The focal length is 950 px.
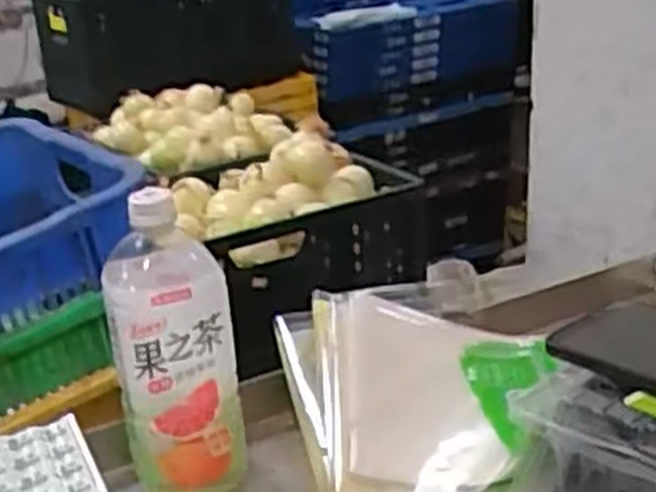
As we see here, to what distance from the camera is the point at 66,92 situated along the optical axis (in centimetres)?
238.6

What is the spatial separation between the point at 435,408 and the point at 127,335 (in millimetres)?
243

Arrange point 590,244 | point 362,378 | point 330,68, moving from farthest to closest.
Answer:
point 330,68 > point 590,244 > point 362,378

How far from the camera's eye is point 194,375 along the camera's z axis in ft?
2.05

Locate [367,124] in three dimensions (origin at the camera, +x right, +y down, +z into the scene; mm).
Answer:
(105, -346, 2855)

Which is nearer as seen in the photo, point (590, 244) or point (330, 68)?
point (590, 244)

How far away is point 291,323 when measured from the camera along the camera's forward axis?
804 mm

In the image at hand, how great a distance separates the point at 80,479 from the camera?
2.102ft

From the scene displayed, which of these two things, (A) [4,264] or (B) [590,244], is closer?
(A) [4,264]

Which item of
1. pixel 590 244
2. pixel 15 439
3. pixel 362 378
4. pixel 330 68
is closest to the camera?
pixel 15 439

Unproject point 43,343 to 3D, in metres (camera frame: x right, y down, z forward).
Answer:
(-0.256, 0.086, 0.825)

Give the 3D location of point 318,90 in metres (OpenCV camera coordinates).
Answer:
(-0.035, -0.424, 2.697)

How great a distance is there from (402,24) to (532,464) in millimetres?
2397

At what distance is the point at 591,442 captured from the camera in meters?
0.57

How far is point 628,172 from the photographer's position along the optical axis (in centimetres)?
162.5

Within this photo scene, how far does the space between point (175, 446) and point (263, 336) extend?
35.14 inches

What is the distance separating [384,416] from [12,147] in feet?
2.00

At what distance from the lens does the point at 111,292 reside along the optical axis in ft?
1.98

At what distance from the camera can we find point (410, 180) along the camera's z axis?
163.0 cm

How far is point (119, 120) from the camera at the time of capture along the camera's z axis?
207.6 centimetres

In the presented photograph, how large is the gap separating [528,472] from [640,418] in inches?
3.91

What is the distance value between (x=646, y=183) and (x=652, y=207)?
5.5 cm
